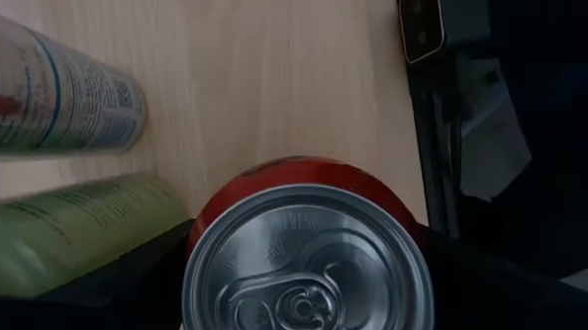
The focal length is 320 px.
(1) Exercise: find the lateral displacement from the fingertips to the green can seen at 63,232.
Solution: Left 75 millimetres
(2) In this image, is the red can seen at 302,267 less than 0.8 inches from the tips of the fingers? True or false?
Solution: False
